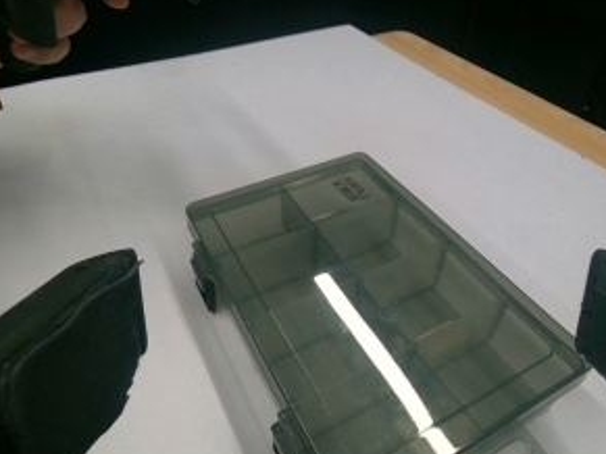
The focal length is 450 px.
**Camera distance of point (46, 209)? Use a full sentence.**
The range from the camera to point (46, 209) is 35.5cm.

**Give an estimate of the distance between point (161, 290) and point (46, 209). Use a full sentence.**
The actual distance between point (161, 290) and point (46, 209) is close to 13.5cm.

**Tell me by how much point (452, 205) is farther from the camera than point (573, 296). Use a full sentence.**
The camera's distance to point (452, 205) is greater than its distance to point (573, 296) by 7.1cm.

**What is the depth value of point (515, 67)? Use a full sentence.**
In this image, the depth of point (515, 67) is roughly 145.4cm.

